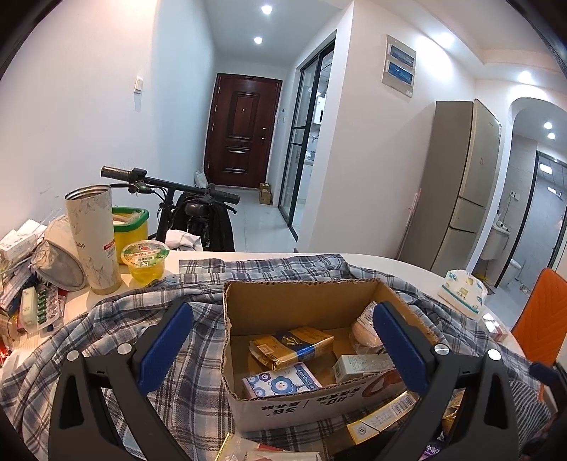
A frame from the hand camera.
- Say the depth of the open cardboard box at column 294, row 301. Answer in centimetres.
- About 25.2 centimetres
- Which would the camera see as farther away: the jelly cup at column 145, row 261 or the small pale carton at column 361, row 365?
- The jelly cup
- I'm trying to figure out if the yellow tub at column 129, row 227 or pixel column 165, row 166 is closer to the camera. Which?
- The yellow tub at column 129, row 227
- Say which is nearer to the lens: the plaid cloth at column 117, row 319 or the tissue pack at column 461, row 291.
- The plaid cloth
